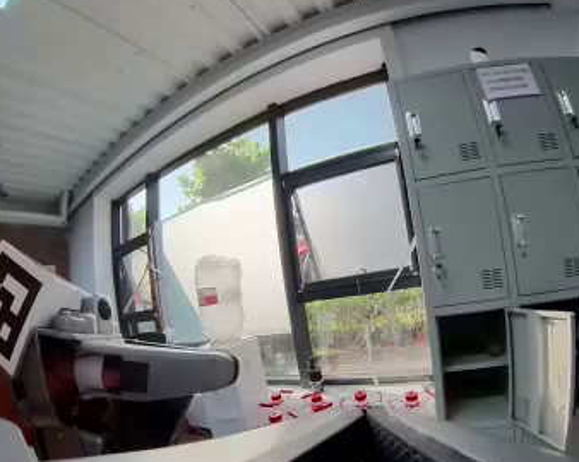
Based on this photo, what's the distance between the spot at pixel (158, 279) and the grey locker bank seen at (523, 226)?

10.1 feet

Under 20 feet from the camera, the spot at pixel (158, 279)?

yes

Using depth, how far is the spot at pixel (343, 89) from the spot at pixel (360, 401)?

6.9 feet

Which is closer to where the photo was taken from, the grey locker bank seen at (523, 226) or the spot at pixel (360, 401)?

the grey locker bank seen at (523, 226)

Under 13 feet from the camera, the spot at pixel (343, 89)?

yes

